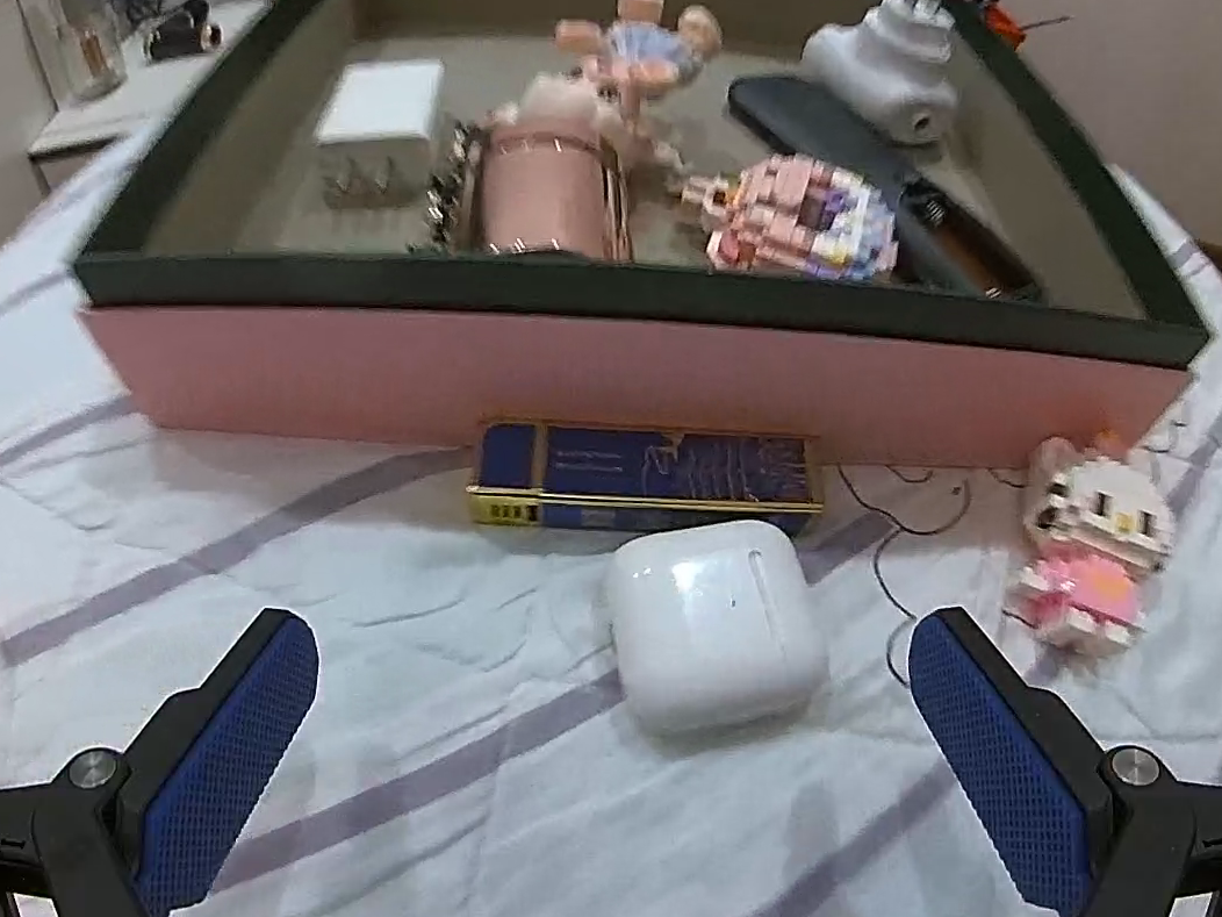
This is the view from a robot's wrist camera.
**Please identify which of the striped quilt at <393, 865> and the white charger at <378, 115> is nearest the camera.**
the striped quilt

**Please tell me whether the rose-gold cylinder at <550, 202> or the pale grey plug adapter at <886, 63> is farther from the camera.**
the pale grey plug adapter

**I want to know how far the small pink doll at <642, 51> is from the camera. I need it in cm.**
20.6 cm

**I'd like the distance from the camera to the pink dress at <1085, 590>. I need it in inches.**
5.4 in

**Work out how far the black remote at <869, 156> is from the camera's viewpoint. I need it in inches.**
9.1 in

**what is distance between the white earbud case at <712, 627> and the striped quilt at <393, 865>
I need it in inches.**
3.1 in

